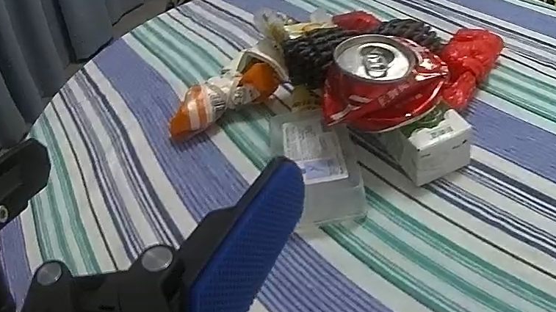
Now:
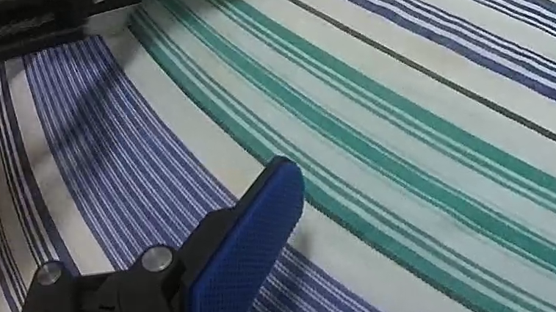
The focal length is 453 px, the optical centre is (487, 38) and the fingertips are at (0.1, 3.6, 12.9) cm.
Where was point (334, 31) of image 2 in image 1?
[468, 236]
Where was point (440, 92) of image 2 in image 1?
[536, 275]
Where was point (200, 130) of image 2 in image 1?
[390, 293]
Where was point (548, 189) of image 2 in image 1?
out of view
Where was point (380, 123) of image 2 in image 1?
[506, 292]
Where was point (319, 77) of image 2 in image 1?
[465, 265]
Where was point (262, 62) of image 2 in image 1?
[426, 254]
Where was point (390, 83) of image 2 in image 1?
[508, 269]
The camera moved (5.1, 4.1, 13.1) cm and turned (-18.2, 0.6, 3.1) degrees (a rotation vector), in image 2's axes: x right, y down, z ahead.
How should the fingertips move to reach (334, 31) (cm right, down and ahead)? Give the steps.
Same point in image 1: (468, 236)
Lens distortion: significant, but it mostly cancels in the depth
Without the rotation = (468, 236) rotated by (18.2, -0.6, -3.1) degrees = (471, 82)
Shift in x = 471 - 334 = 137 px
Pixels from centre = 471 - 487 = -16 px
Depth = (focal length × move right - pixels from centre × move ahead) / shift = (453 × 5.1 - (-16) × 13.1) / 137 = (2310.3 - (-209.6)) / 137 = 2519.9 / 137 = 18.4 cm
Right of the camera ≈ -6.5 cm
Down from the camera ≈ -0.3 cm
From the fingertips = (right, down, depth) - fingertips = (-6.5, -0.3, 18.4) - (0.1, 3.6, 12.9) = (-6.6, -3.9, 5.5) cm
Between the fingers? no
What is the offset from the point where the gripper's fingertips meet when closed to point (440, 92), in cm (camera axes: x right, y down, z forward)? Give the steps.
Same point in image 1: (536, 275)
Lens distortion: too large to triangulate
Depth ≈ 15.8 cm
Right of the camera = (x - centre x) × depth / focal length = (440 - 487) × 15.8 / 453 = -1.6 cm
Down from the camera = (y - centre y) × depth / focal length = (92 - 38) × 15.8 / 453 = 1.9 cm
From the fingertips = (right, down, depth) - fingertips = (-1.6, 1.9, 15.8) - (0.1, 3.6, 12.9) = (-1.7, -1.7, 2.9) cm
Between the fingers? no
